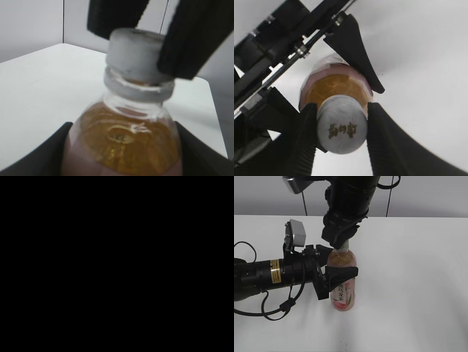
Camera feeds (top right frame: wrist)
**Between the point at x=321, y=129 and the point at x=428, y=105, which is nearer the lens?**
the point at x=321, y=129

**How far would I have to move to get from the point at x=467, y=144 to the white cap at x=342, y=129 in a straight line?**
13.6 inches

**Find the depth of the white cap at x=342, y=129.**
4.6 inches

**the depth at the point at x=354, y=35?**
6.4 inches

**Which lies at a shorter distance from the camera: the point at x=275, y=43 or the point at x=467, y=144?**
the point at x=275, y=43

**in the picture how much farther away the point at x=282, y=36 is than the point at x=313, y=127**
0.9 inches

